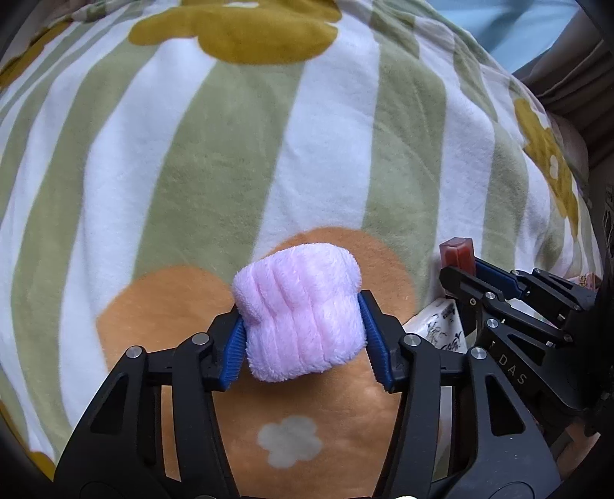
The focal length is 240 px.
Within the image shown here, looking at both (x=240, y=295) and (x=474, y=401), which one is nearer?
(x=474, y=401)

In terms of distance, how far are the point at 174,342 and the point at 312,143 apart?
0.461 ft

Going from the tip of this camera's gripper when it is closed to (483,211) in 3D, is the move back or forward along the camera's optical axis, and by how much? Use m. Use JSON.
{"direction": "forward", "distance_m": 0.035}

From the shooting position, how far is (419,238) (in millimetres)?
151

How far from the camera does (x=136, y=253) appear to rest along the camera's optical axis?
107 millimetres

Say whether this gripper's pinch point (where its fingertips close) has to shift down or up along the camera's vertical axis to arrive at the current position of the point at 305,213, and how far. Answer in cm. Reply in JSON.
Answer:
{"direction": "up", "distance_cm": 4.9}

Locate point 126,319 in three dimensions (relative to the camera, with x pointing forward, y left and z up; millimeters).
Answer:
(98, 100, -45)

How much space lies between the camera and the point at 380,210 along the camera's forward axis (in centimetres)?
14.4

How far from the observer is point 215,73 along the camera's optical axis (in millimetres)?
125

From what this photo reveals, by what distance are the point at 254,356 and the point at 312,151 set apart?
116 millimetres

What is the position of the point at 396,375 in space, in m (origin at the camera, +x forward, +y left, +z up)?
(0.065, -0.030, -0.045)

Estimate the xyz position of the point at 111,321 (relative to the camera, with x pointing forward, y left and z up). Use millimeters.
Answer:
(94, 111, -47)

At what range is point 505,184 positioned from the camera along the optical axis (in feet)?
0.546

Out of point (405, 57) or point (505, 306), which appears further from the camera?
point (405, 57)

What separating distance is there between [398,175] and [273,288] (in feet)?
0.377

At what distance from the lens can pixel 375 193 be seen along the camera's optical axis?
0.145 metres

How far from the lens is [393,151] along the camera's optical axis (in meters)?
0.151

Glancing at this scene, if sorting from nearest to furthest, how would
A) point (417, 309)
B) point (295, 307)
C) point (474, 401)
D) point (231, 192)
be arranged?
point (474, 401), point (295, 307), point (231, 192), point (417, 309)

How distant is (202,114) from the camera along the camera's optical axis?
12.1 cm

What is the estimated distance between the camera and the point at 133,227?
10.7 centimetres

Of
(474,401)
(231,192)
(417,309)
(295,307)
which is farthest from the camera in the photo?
(417,309)

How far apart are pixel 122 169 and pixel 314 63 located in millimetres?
150

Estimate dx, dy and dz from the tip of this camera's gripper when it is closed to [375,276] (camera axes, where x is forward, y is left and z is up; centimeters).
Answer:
(0.9, -4.2, 1.2)

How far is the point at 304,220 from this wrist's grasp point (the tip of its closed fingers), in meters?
0.045

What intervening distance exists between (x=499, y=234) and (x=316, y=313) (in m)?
0.198

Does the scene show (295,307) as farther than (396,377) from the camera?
Yes
